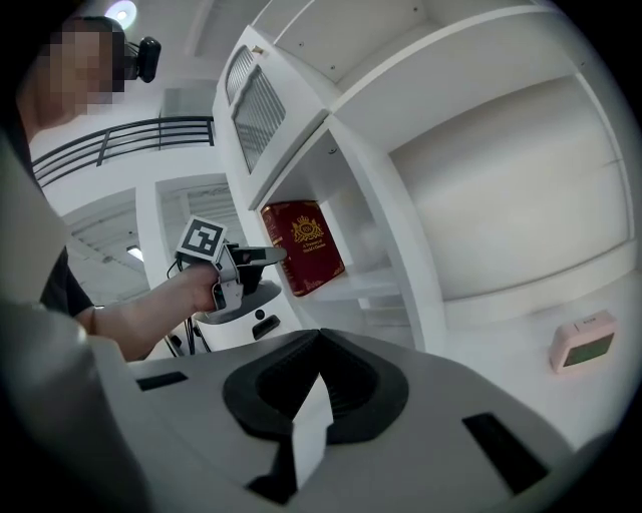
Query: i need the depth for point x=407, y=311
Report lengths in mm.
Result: 176 millimetres
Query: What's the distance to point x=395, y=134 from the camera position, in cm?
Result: 25.2 centimetres
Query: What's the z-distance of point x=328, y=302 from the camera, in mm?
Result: 431 millimetres
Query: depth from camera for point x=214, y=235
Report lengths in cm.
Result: 20.7 centimetres
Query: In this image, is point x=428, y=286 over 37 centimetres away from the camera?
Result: No
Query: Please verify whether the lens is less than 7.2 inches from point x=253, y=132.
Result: No
